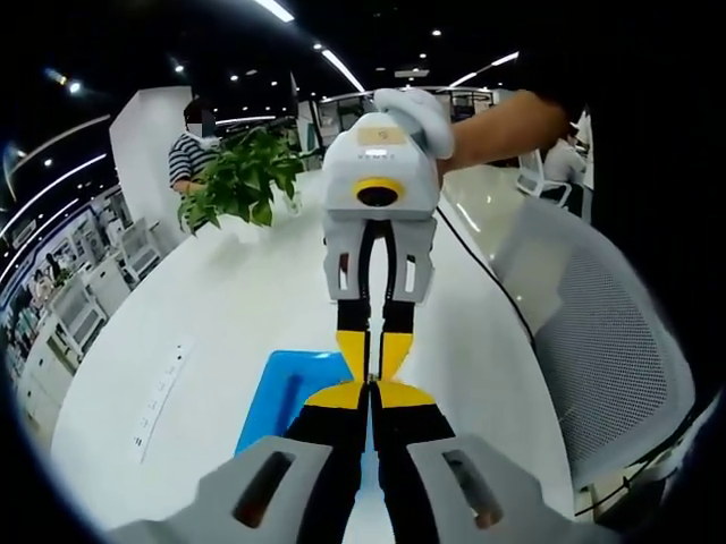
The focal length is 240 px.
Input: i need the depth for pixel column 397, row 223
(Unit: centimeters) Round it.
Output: 17
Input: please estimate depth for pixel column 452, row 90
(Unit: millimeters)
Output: 4371
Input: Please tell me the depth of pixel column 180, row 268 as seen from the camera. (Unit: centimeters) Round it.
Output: 67
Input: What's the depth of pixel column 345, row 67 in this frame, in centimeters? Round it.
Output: 355
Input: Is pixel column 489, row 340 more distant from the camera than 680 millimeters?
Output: No.
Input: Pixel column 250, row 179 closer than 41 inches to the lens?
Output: Yes.
